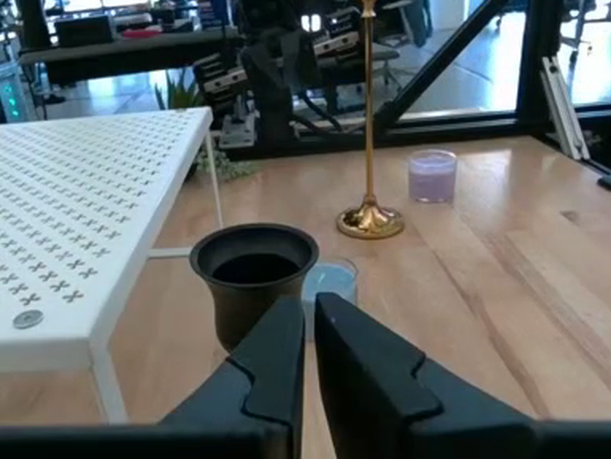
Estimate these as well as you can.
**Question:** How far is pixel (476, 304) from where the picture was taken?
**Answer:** ~398 millimetres.

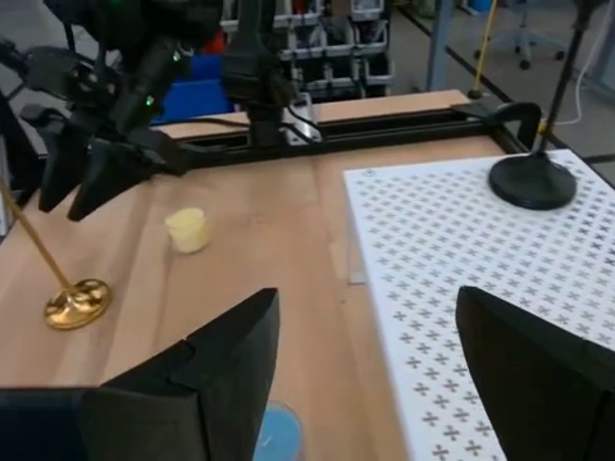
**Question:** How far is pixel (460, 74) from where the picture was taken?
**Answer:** ~3073 millimetres.

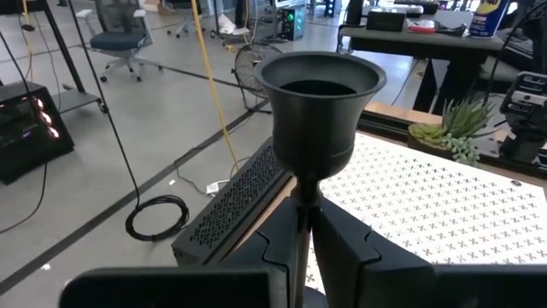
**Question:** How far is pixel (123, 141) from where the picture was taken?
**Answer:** ~2116 millimetres.

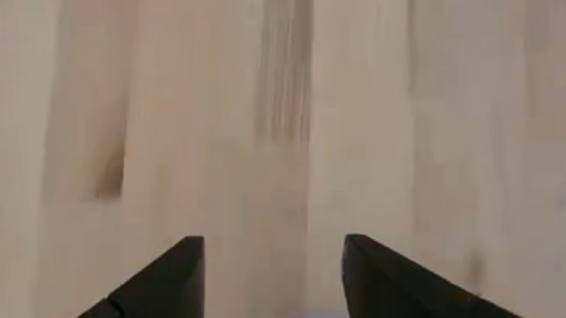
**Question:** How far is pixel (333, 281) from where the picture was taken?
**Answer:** ~231 millimetres.

